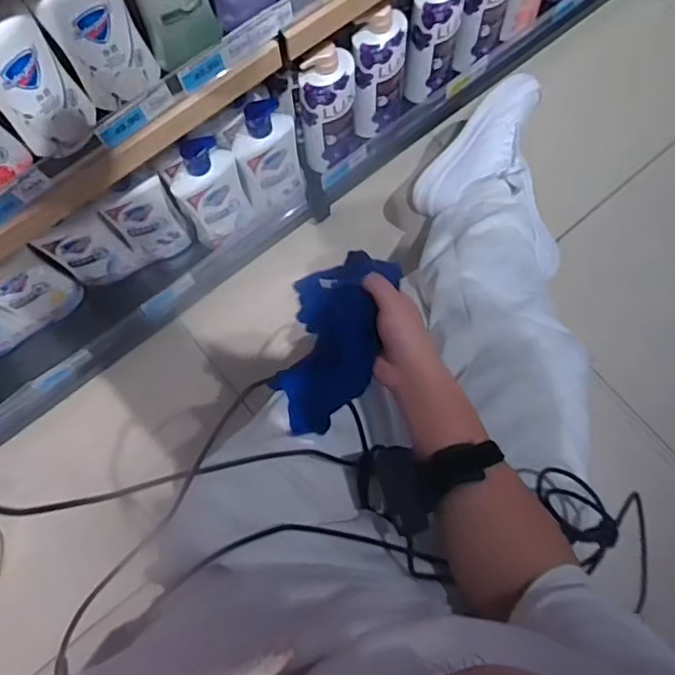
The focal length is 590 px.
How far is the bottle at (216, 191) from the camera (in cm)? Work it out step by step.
Endpoints: (183, 140), (237, 232)
Physical size ≈ 16.8 cm
Size in pixels = √((237 - 183)² + (232 - 140)²) = 107 px
Depth = focal length · physical size / size in pixels = 590 · 16.8 / 107 = 92.6 cm
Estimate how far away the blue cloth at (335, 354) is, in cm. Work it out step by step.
Endpoints: (356, 250), (303, 435)
Physical size ≈ 19.4 cm
Size in pixels = √((356 - 303)² + (435 - 250)²) = 192 px
Depth = focal length · physical size / size in pixels = 590 · 19.4 / 192 = 59.6 cm
